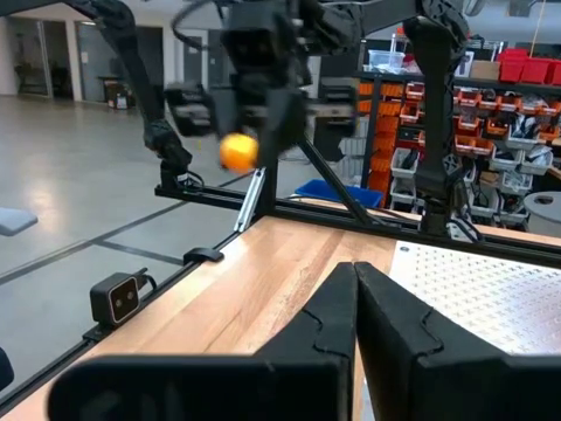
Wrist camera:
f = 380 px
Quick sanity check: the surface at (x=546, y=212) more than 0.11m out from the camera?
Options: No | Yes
Yes
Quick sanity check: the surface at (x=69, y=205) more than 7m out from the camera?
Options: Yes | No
No
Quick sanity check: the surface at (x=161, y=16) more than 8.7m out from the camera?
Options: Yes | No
No
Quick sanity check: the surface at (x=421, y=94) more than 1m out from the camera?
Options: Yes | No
Yes
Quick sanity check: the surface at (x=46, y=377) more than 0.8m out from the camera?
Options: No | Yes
No
